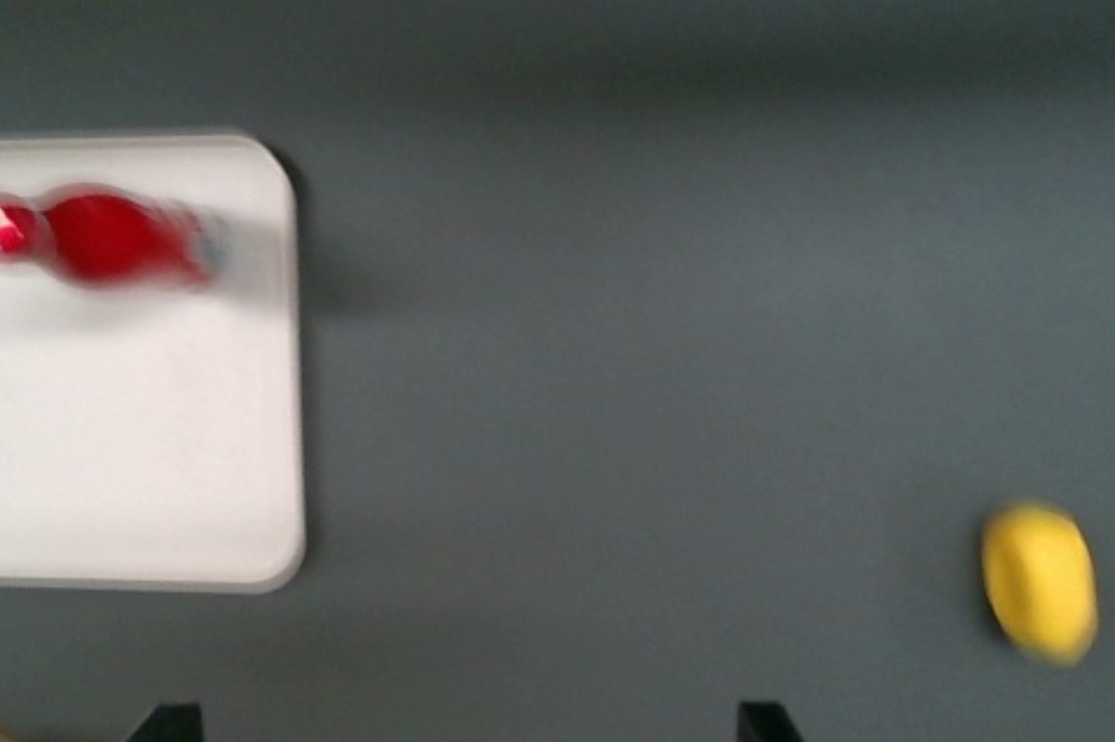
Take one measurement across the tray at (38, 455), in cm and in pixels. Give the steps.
Physical span ≈ 27.0 cm
Edges: (31, 141), (31, 584)
Span in pixels = 584 - 141 = 443 px
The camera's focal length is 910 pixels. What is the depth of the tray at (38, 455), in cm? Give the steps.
Depth = focal length × physical span / span in pixels = 910 × 27.0 / 443 = 55.5 cm
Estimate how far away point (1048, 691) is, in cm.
53.2
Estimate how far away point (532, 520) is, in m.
0.537
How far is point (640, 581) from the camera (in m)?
0.538
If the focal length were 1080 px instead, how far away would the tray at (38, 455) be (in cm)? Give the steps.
Depth = focal length × physical span / span in pixels = 1080 × 27.0 / 443 = 65.8 cm
